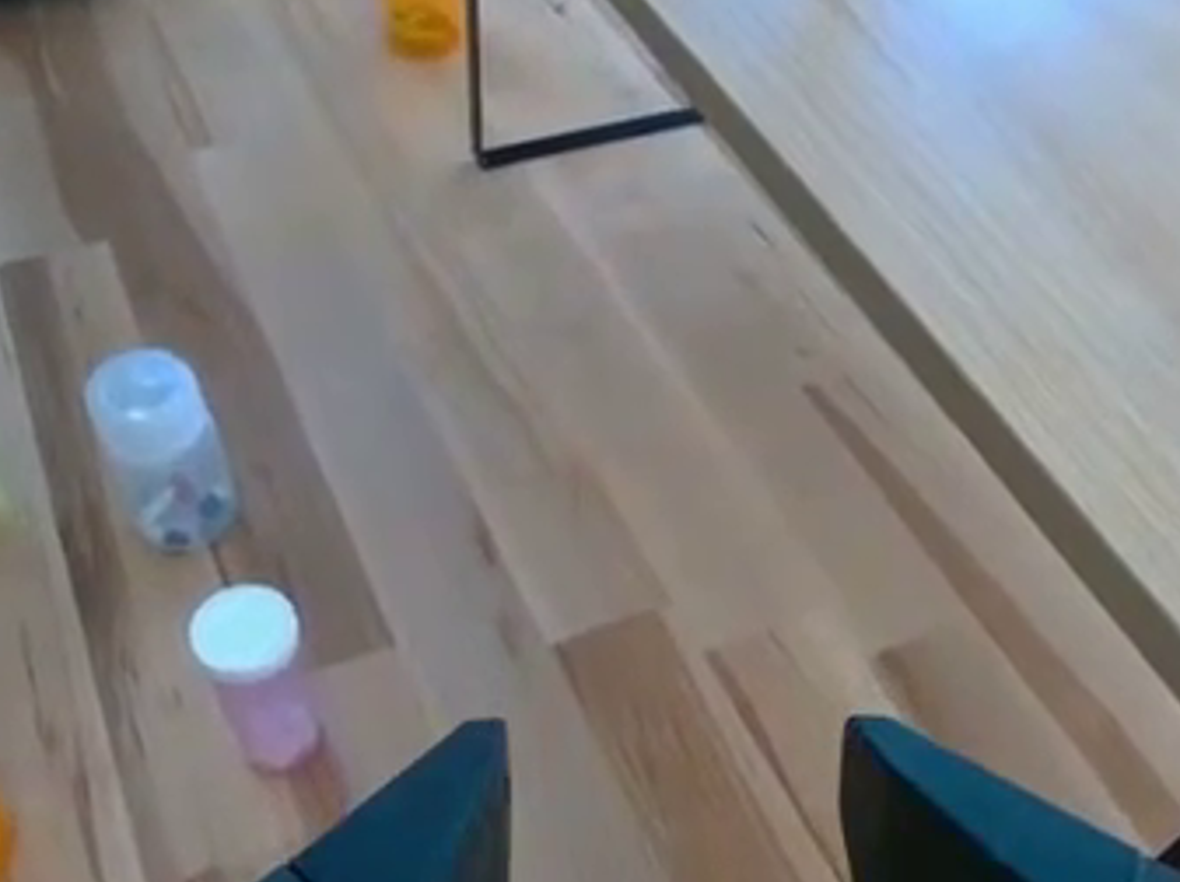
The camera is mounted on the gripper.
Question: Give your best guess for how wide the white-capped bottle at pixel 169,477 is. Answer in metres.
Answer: 0.033 metres

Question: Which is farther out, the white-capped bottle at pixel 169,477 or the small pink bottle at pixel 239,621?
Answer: The white-capped bottle

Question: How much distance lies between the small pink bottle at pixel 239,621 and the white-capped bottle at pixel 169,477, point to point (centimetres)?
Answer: 8.1 centimetres

